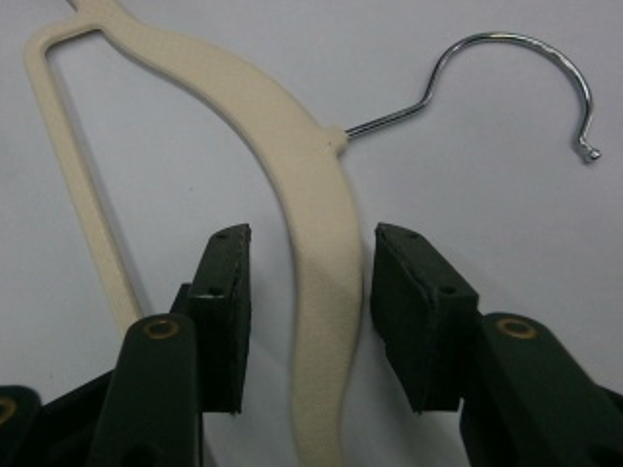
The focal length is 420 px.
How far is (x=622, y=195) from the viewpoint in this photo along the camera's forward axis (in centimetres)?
12.3

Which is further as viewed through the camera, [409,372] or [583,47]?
[583,47]

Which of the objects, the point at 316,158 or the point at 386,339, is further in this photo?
the point at 316,158

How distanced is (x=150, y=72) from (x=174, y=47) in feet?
0.04

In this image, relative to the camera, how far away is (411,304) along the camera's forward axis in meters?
0.08

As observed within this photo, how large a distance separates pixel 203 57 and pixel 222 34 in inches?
0.49

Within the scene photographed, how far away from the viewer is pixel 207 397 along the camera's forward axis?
7.1cm

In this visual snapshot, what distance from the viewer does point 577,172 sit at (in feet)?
0.41

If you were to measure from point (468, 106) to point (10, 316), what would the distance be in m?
0.14

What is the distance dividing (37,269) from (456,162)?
0.391ft

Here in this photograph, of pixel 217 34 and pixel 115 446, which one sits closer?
pixel 115 446

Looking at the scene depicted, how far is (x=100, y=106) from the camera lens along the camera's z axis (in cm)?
12.5

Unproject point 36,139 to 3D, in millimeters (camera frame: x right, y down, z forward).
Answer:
(-82, -28, 120)

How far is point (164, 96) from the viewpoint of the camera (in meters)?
0.13

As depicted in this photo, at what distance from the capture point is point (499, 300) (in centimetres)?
11.1

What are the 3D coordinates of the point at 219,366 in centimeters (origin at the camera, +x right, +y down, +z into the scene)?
(-1.6, 2.2, 7.0)

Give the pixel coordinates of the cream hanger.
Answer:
(294, 154)

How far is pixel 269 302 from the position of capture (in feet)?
0.35
